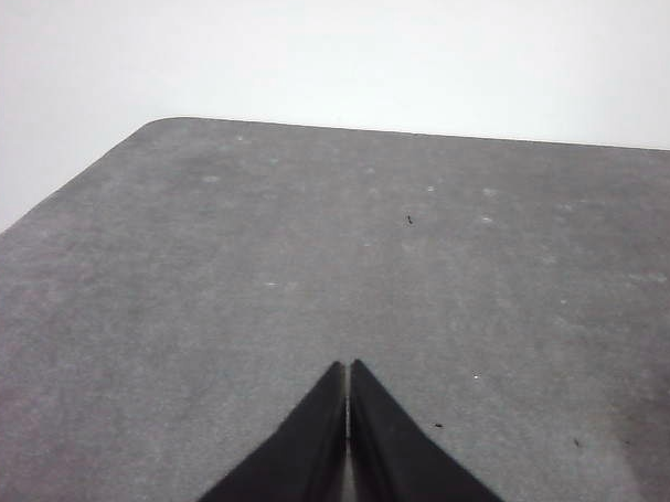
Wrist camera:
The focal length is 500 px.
the spot at (571, 177) depth - 0.591 m
the spot at (225, 238) depth - 0.426 m
depth order the spot at (162, 365) vs the spot at (14, 257) - farther - The spot at (14, 257)
camera depth of the spot at (158, 172) - 0.542 m
Distance (the spot at (162, 365), the spot at (158, 172)) - 0.301 m
the spot at (179, 422) camera depth - 0.262 m
depth of the spot at (183, 487) - 0.231 m
